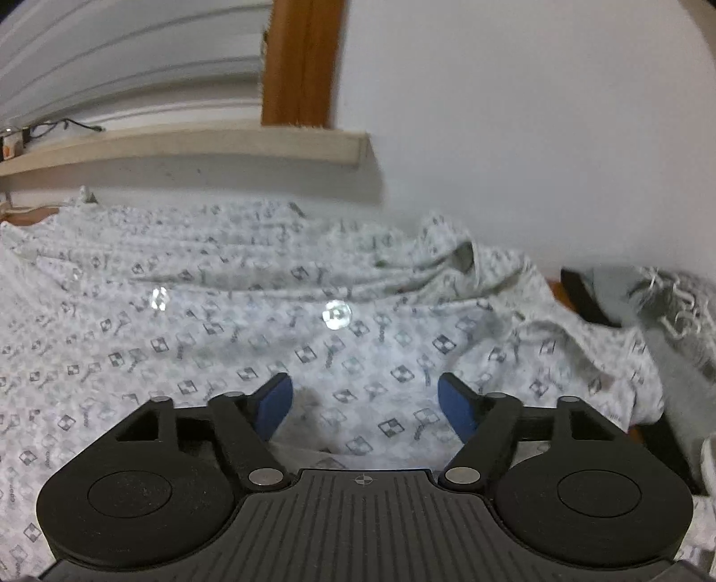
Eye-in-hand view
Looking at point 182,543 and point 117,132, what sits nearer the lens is point 182,543.
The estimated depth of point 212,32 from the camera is 31 cm.
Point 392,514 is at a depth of 4 cm.
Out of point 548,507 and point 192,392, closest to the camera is point 548,507.
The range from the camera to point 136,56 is 32 cm.
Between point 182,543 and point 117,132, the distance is 53 cm.
